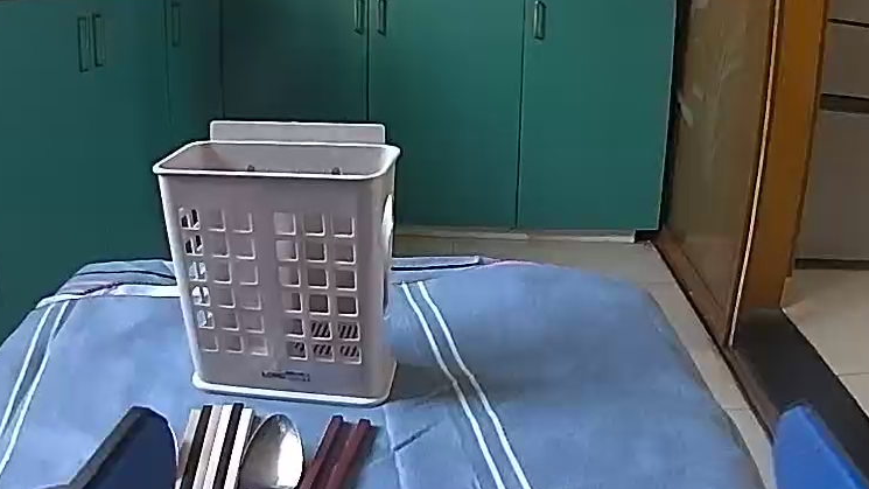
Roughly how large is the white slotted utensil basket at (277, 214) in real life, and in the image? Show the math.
True size ≈ 18.0 cm
Edge pixels: (272, 394), (277, 122)
Apparent size = √((277 − 272)² + (394 − 122)²) = 272 px
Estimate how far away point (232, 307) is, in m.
0.43
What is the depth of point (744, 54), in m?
1.44
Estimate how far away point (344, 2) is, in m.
1.85
